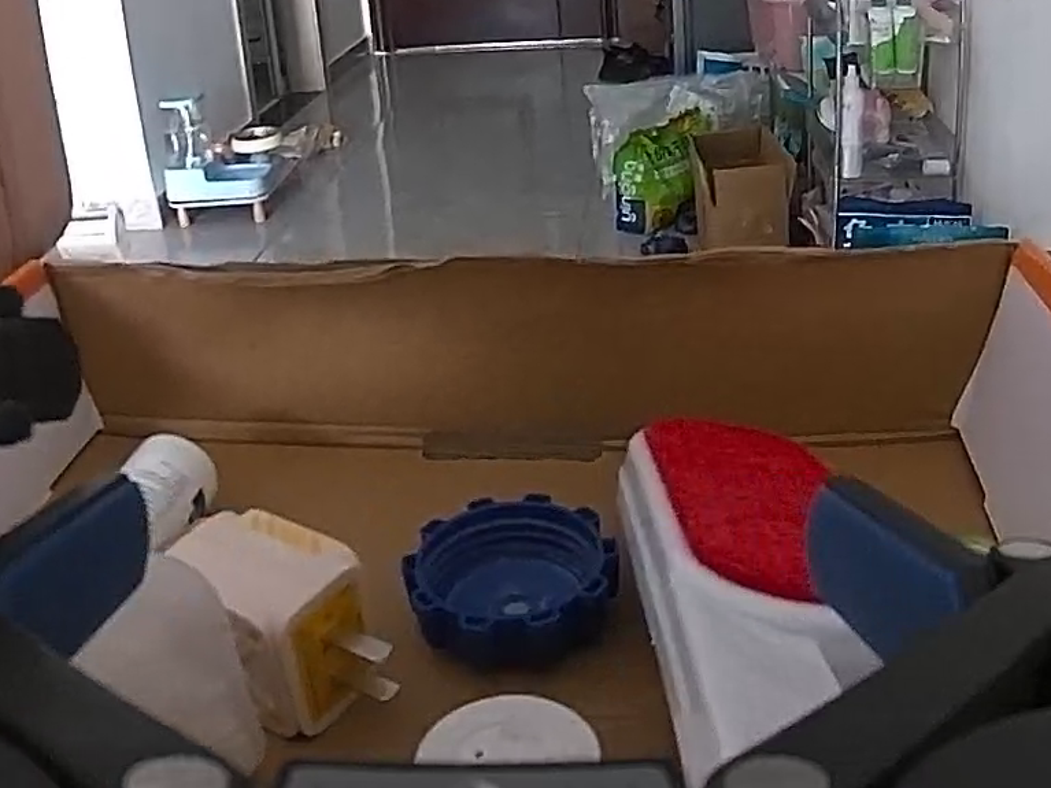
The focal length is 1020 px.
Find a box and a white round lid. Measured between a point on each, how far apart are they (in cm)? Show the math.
Box: pixel (747, 178), depth ~ 207.1 cm
White round lid: pixel (503, 729), depth ~ 20.6 cm
Offset in the image plane ~ 59.8 cm
Depth offset = 207.1 - 20.6 = 186.5 cm
Straight-line distance = sqrt(offset in the image plane**2 + depth offset**2) = sqrt(59.8**2 + 186.5**2) = 195.9 cm
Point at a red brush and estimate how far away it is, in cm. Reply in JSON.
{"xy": [739, 488], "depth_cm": 22.2}
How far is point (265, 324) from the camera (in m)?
0.33
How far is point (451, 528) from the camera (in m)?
0.26
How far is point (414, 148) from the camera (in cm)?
339.2
